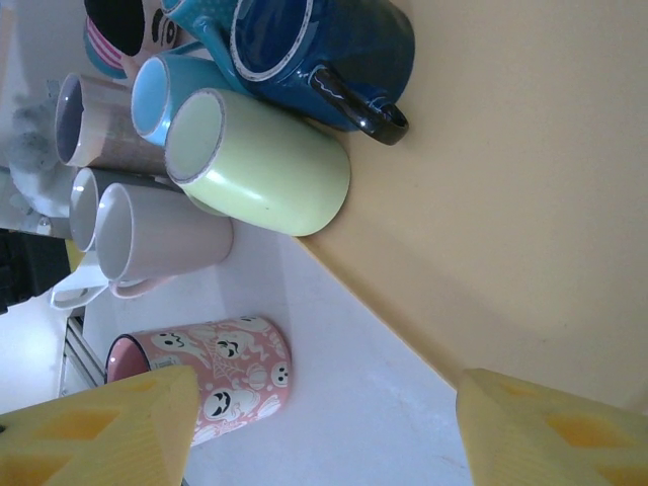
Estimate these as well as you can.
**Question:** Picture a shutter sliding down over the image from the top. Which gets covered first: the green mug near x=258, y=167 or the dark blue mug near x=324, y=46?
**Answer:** the dark blue mug

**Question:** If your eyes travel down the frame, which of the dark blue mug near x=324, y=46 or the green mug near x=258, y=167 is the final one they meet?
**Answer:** the green mug

